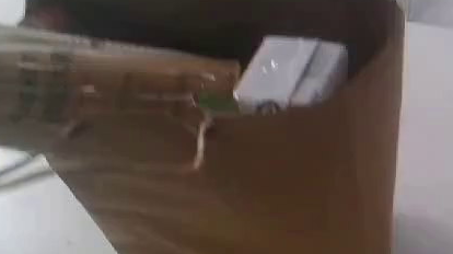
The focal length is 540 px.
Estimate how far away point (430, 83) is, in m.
0.67
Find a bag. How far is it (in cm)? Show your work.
Location: (278, 221)
Endpoints: (76, 139), (397, 142)
Size in pixels = sqrt((397 - 76)^2 + (142 - 139)^2) = 321 px
Physical size ≈ 17.1 cm
Depth = focal length * physical size / size in pixels = 540 * 17.1 / 321 = 28.8 cm
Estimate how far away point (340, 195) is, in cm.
29.2
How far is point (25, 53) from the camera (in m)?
0.28
